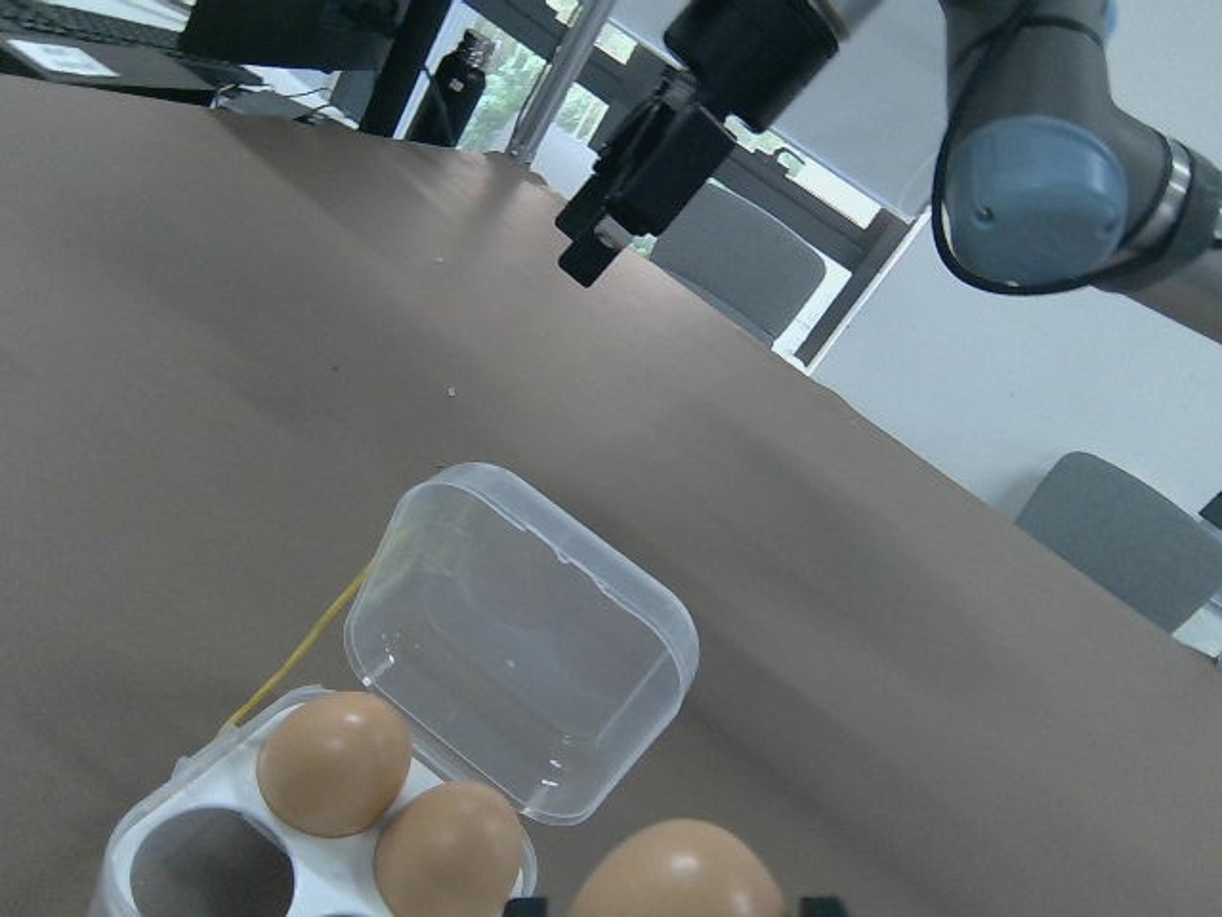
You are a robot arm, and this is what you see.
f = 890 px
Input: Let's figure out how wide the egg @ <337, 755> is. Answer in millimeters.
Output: 39 millimeters
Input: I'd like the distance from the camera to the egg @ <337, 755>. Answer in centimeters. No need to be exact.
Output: 25 centimeters
